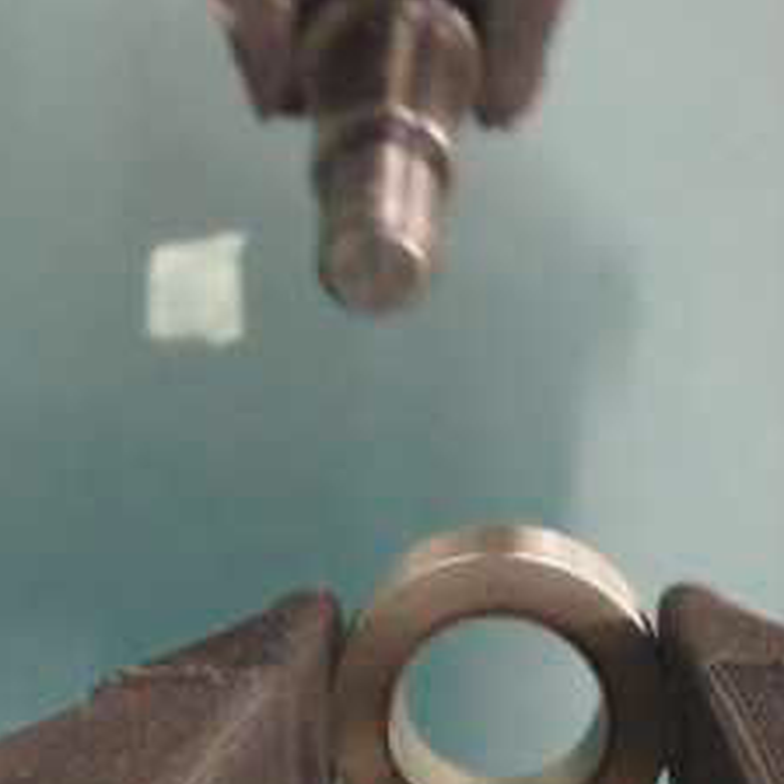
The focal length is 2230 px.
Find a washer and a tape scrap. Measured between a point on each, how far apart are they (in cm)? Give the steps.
Washer: pixel (502, 705), depth ≈ 26.2 cm
Tape scrap: pixel (197, 292), depth ≈ 28.4 cm
Gap in the image plane ≈ 6.4 cm
Depth gap = 28.4 − 26.2 = 2.2 cm
Straight-line distance = √(gap in the image plane² + depth gap²) = √(6.4² + 2.2²) = 6.8 cm
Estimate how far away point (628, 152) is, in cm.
30.6
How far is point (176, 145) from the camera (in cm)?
29.3
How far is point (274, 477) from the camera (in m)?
0.27
